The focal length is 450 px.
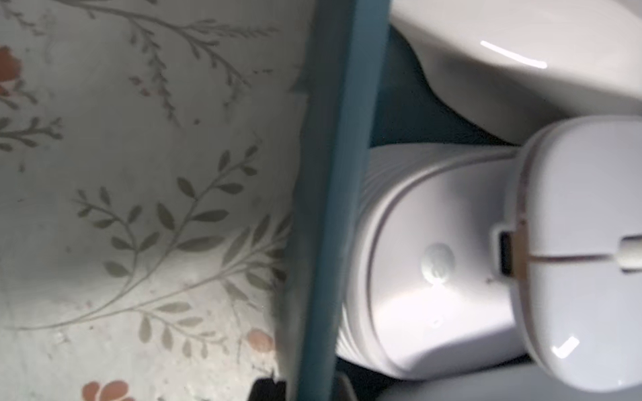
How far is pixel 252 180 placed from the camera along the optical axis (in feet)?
0.432

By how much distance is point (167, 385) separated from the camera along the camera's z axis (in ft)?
0.460

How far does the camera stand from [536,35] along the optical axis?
0.100 meters

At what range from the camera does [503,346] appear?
0.376 ft

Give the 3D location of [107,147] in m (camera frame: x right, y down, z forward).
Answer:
(-0.058, -0.014, 0.119)

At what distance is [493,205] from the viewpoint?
0.350ft

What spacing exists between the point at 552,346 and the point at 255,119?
0.087 meters

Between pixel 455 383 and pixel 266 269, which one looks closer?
pixel 455 383

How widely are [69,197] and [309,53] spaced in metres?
0.076

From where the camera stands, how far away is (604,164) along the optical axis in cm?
9.8

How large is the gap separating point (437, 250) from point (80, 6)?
4.11 inches

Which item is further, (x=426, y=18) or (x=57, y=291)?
(x=57, y=291)

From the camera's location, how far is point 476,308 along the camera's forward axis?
4.30 inches

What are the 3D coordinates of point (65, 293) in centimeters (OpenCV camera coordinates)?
(-7.1, 2.4, 12.5)

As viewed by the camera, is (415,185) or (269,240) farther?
(269,240)

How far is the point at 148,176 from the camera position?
0.124m

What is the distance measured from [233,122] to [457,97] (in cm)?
6.2

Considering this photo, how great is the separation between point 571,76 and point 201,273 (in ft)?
0.354

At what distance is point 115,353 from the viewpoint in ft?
0.438

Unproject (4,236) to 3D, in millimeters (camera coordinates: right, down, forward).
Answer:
(-84, 9, 117)

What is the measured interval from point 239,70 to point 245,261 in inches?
2.08
